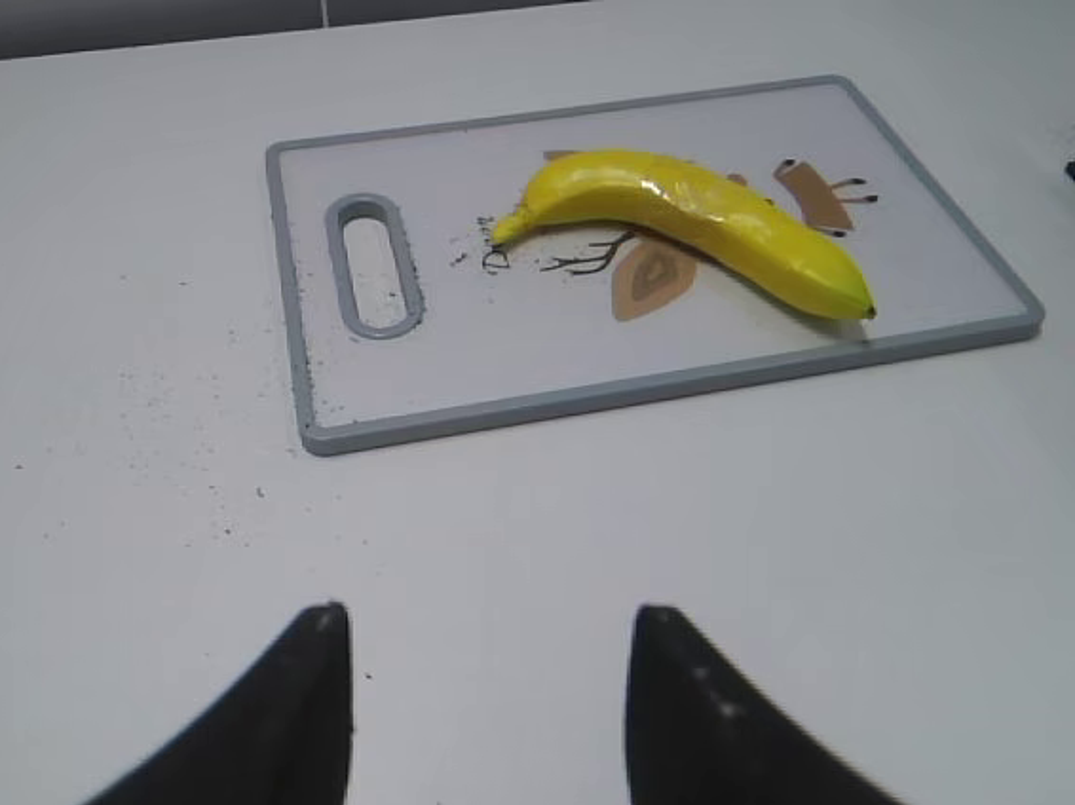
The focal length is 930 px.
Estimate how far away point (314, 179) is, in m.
0.53
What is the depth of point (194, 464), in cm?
41.5
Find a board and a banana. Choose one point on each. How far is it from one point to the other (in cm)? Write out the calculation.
Board: at (591, 318), depth ~ 45.7 cm
Banana: at (663, 194), depth ~ 46.3 cm
Difference across the image ~ 7.2 cm
Depth difference = 46.3 - 45.7 = 0.6 cm
Total distance = sqrt(difference across the image**2 + depth difference**2) = sqrt(7.2**2 + 0.6**2) = 7.2 cm
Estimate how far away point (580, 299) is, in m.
0.47
